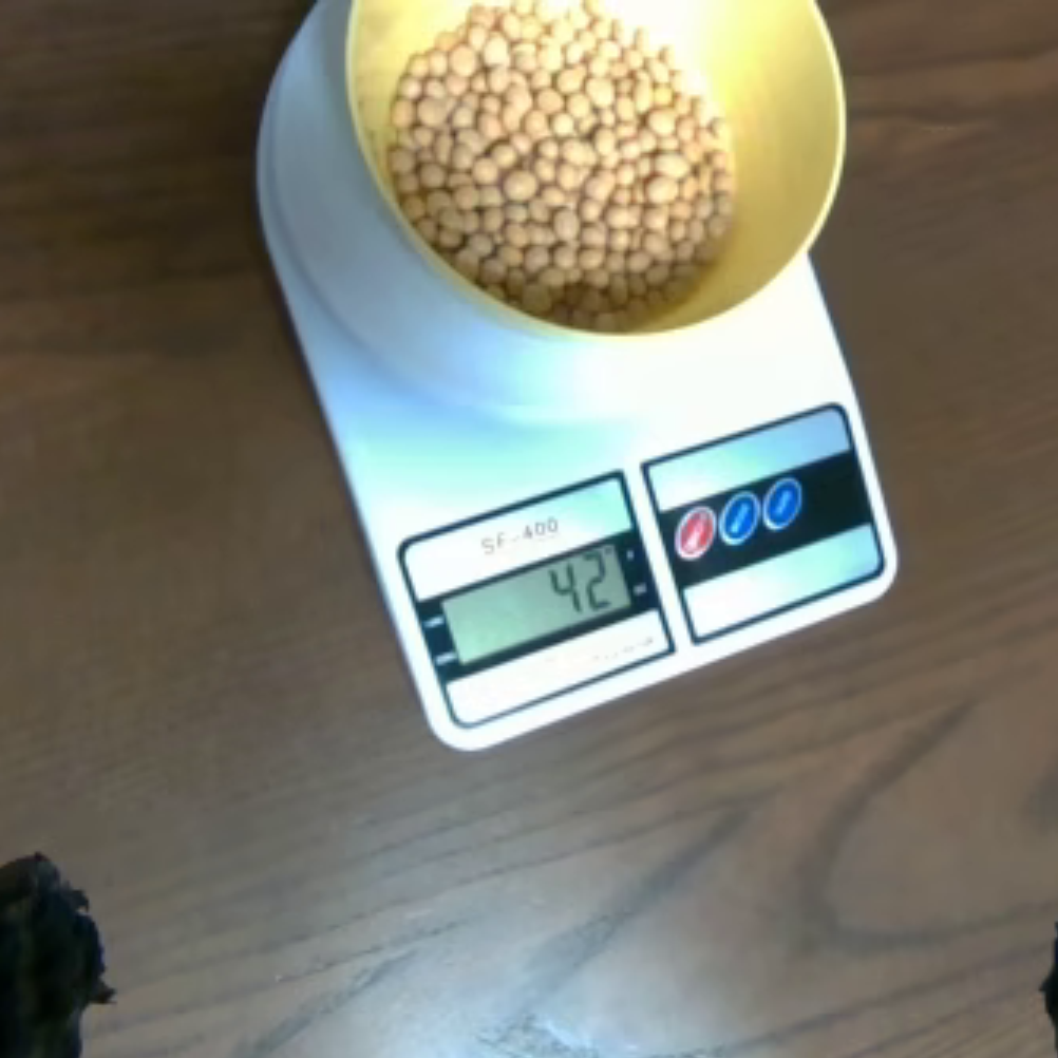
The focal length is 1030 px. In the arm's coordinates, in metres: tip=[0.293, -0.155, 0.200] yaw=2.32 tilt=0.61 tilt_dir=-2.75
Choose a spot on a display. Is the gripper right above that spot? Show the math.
Display: at (555, 597)
Spot straight below the gripper: (405, 766)
Error right in the image ≈ 0.039 m
Error up in the image ≈ 0.048 m
Image right, in the arm's axes = (cos(yaw), sin(yaw)) = (cos(2.32), sin(2.32)) = (-0.681, 0.732)
Image up, in the arm's axes = (-sin(yaw), cos(yaw)) = (-0.732, -0.681)
Move = error right × image right + error up × image up = 0.039 × (-0.681, 0.732) + 0.048 × (-0.732, -0.681) = (-0.062, -0.004) m
Goal = tip + move = (0.293, -0.155) + (-0.062, -0.004) = (0.231, -0.159) m
Distance to move = √((-0.062)² + (-0.004)²) = 0.062 m
Lined up (within 0.02 m)? 0.062 ≥ 0.02, so no
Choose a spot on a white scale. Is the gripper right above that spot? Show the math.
White scale: at (619, 495)
Spot straight below the gripper: (405, 766)
Error right in the image ≈ 0.057 m
Error up in the image ≈ 0.077 m
Image right, in the arm's axes = (cos(yaw), sin(yaw)) = (cos(2.32), sin(2.32)) = (-0.681, 0.732)
Image up, in the arm's axes = (-sin(yaw), cos(yaw)) = (-0.732, -0.681)
Move = error right × image right + error up × image up = 0.057 × (-0.681, 0.732) + 0.077 × (-0.732, -0.681) = (-0.095, -0.011) m
Goal = tip + move = (0.293, -0.155) + (-0.095, -0.011) = (0.198, -0.166) m
Distance to move = √((-0.095)² + (-0.011)²) = 0.096 m
Lined up (within 0.02 m)? 0.096 ≥ 0.02, so no
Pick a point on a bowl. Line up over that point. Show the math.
Bowl: at (774, 52)
Spot straight below the gripper: (405, 766)
Error right in the image ≈ 0.082 m
Error up in the image ≈ 0.184 m
Image right, in the arm's axes = (cos(yaw), sin(yaw)) = (cos(2.32), sin(2.32)) = (-0.681, 0.732)
Image up, in the arm's axes = (-sin(yaw), cos(yaw)) = (-0.732, -0.681)
Move = error right × image right + error up × image up = 0.082 × (-0.681, 0.732) + 0.184 × (-0.732, -0.681) = (-0.191, -0.065) m
Goal = tip + move = (0.293, -0.155) + (-0.191, -0.065) = (0.102, -0.220) m
Distance to move = √((-0.191)² + (-0.065)²) = 0.202 m
Lined up to begin with (within 0.02 m)? 0.202 ≥ 0.02, so no
